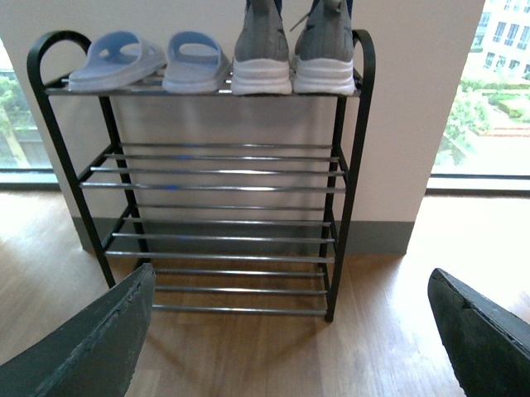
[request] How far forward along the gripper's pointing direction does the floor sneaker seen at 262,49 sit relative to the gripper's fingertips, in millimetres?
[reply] 418
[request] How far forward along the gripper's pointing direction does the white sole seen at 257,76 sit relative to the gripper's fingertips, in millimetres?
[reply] 413
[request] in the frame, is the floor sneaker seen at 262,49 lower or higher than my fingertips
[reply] higher
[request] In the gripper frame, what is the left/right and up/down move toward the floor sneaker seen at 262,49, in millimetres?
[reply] left: 14, then up: 27
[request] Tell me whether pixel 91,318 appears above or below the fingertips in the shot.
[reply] below
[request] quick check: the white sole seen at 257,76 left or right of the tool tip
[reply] left
